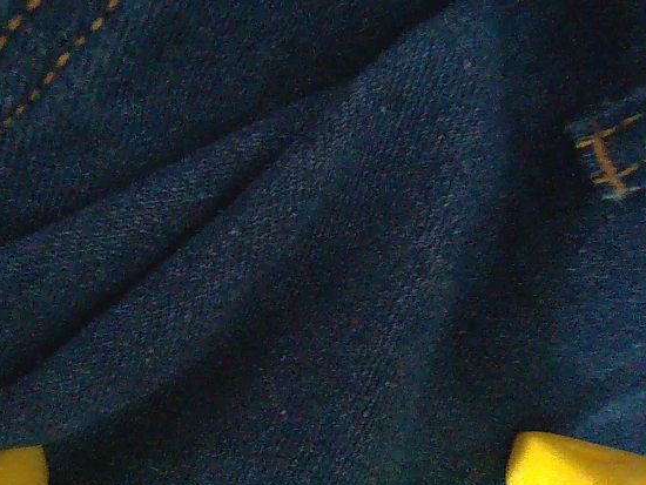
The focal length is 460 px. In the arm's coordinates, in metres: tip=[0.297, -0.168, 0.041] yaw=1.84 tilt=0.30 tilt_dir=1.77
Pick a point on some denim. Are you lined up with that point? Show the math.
Denim: pixel (275, 263)
Going straight down, the gripper lands at: (276, 457)
Error right in the picture ~ 0.002 m
Error up in the picture ~ 0.040 m
Picture right, in the arm's axes = (cos(yaw), sin(yaw)) = (cos(1.84), sin(1.84)) = (-0.266, 0.964)
Picture up, in the arm's axes = (-sin(yaw), cos(yaw)) = (-0.964, -0.266)
Move = error right * picture right + error up * picture up = 0.002 * (-0.266, 0.964) + 0.040 * (-0.964, -0.266) = (-0.039, -0.009) m
New position = tip + move = (0.297, -0.168) + (-0.039, -0.009) = (0.258, -0.177) m
Length of the move = sqrt((-0.039)**2 + (-0.009)**2) = 0.040 m
Lined up (within 0.02 m)? 0.040 >= 0.02, so no
